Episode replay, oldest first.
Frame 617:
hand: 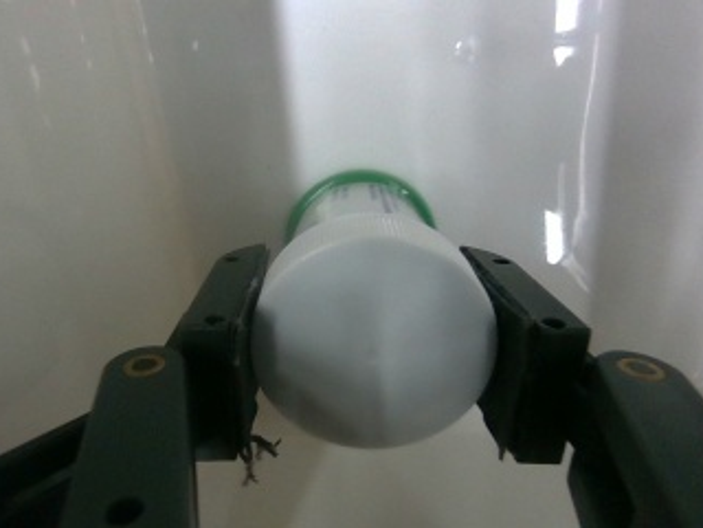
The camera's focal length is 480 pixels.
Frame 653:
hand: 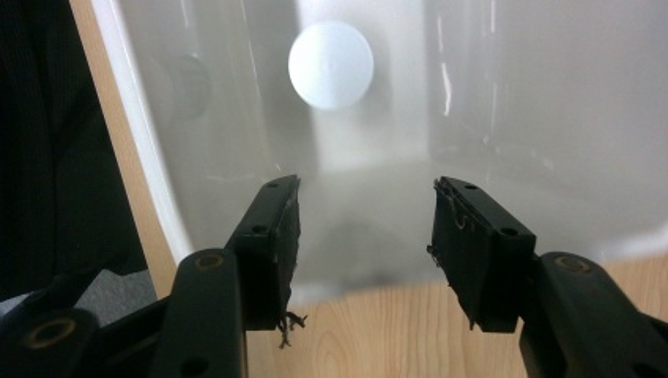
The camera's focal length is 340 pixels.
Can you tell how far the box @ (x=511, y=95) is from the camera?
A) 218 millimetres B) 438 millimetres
A
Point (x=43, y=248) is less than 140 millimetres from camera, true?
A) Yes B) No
B
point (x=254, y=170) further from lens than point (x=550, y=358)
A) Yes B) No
A
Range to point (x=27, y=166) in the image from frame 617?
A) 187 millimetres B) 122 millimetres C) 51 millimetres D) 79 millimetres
B
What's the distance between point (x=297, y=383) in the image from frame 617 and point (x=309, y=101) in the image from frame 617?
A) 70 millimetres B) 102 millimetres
A
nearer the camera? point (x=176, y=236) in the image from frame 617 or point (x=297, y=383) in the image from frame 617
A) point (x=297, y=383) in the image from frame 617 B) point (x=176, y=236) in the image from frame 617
A
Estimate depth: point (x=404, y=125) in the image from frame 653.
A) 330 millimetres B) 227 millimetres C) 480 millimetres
B
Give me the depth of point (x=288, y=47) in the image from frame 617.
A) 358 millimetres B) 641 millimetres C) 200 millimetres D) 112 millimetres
D
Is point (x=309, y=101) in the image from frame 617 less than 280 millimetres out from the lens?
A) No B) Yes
B
